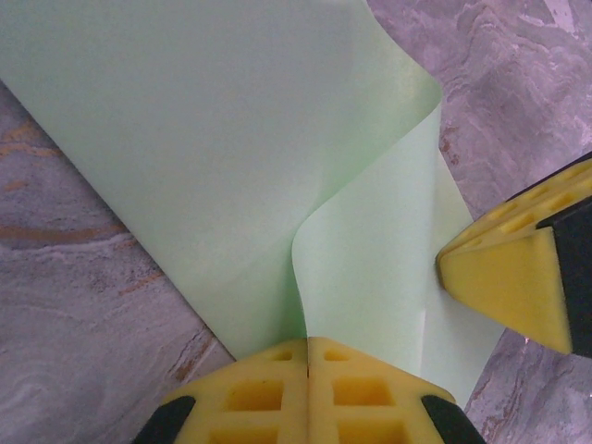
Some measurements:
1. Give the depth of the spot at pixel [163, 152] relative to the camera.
The spot at pixel [163, 152] sits about 79 millimeters away.
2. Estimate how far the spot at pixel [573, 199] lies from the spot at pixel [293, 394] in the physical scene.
Close to 94 millimeters.
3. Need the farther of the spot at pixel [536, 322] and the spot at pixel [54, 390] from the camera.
That's the spot at pixel [536, 322].
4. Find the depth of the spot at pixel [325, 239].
Roughly 100 millimeters.
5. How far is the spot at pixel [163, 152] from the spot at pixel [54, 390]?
Somewhere around 51 millimeters.
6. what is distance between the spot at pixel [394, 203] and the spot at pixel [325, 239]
28 millimeters or so.
